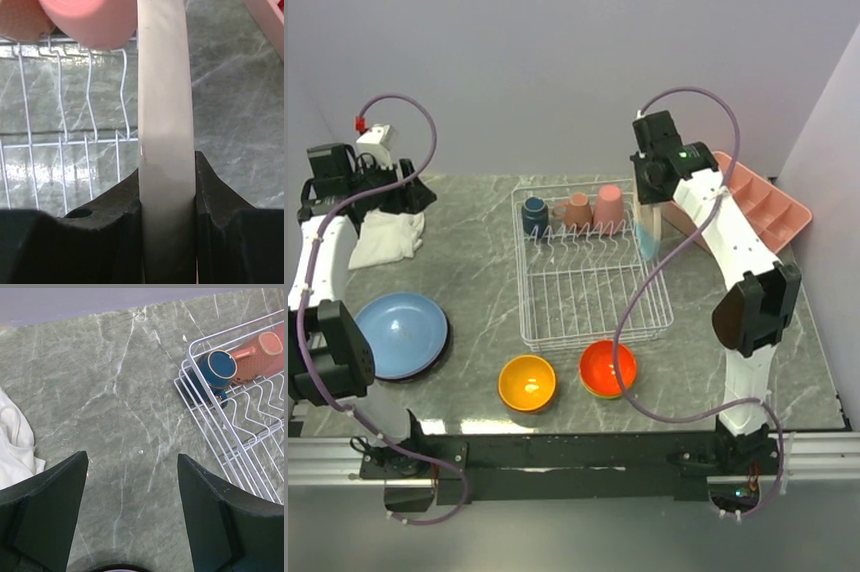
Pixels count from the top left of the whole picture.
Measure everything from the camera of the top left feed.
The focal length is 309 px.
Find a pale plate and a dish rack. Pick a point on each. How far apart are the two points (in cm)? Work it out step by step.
Pale plate: pixel (164, 83), depth ≈ 9.1 cm
Dish rack: pixel (26, 144), depth ≈ 34.9 cm
Difference in the image plane ≈ 18.2 cm
Depth difference = 34.9 − 9.1 = 25.8 cm
Straight-line distance = √(difference in the image plane² + depth difference²) = √(18.2² + 25.8²) = 31.6 cm
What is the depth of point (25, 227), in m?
0.032
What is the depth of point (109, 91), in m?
0.351
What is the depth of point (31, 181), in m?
0.358
